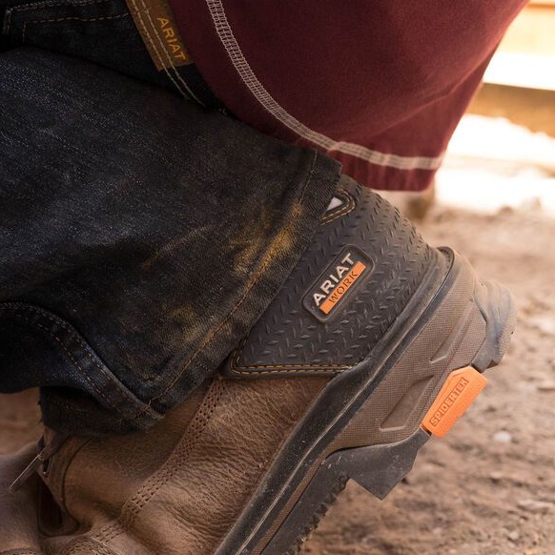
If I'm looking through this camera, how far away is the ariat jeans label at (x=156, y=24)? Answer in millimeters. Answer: 582
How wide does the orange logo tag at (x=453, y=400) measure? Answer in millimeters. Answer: 14
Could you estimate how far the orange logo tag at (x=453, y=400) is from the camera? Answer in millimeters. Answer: 655
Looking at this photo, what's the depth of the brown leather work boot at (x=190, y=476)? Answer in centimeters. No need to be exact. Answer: 64
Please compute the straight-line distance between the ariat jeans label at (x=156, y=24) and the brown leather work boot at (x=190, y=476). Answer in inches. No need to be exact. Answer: 7
